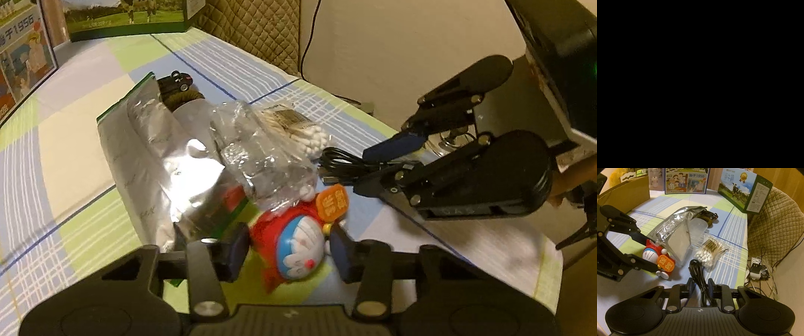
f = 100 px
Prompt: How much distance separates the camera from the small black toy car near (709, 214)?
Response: Roughly 28.6 cm

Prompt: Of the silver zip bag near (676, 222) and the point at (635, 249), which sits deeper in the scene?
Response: The point at (635, 249)

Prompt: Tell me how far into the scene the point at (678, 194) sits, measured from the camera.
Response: Roughly 42.3 cm

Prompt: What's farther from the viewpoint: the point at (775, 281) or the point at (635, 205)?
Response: The point at (775, 281)

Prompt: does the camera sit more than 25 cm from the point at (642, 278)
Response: No

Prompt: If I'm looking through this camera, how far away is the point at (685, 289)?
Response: Roughly 9.8 cm

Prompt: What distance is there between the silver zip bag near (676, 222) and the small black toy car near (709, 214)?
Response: Roughly 16.3 cm

